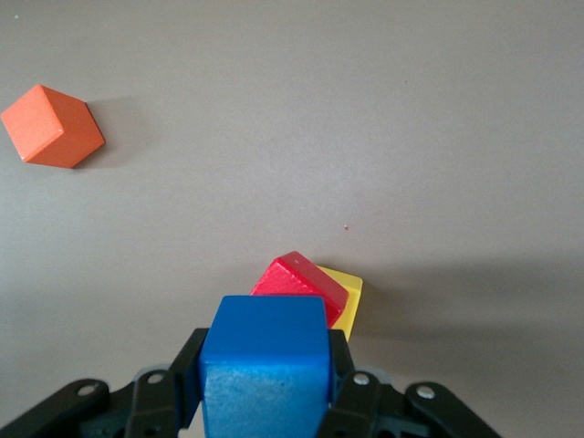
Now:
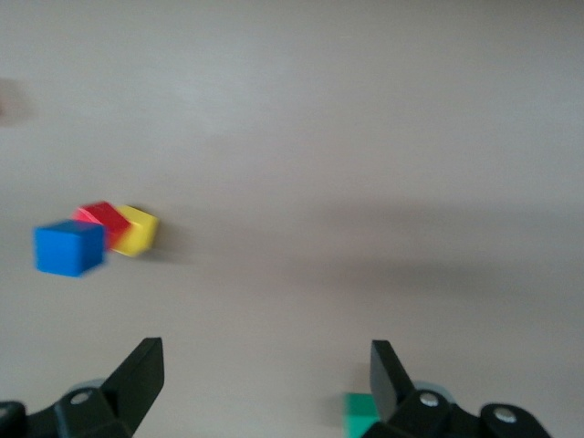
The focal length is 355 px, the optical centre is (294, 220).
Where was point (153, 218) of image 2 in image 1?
[359, 280]
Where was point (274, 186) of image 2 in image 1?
out of view
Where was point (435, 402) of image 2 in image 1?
on the gripper
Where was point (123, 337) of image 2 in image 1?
out of view
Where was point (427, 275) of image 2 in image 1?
out of view
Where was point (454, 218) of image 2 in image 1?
out of view
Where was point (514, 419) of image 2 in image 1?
on the gripper
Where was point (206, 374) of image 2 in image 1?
out of view
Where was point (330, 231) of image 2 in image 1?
out of view
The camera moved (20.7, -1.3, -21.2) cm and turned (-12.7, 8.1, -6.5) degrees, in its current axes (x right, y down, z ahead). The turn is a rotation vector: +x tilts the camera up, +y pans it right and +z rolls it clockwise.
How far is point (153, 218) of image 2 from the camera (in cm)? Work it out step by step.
Same point in image 1: (359, 280)
Lens distortion: small
Without the rotation = (359, 280) rotated by (12.7, -8.1, 6.5) degrees = (305, 204)
Shift in x = 305 − 153 = 152 px
Pixels from centre = 305 − 294 = 11 px
Depth = (focal length × move right − pixels from centre × move ahead) ÷ shift = (355 × 20.7 − 11 × (-21.2)) ÷ 152 = (7348.5 − (-233.2)) ÷ 152 = 7581.7 ÷ 152 = 49.9 cm
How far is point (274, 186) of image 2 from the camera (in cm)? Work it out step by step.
Same point in image 1: out of view, so can't triangulate
Depth ≈ 48.2 cm
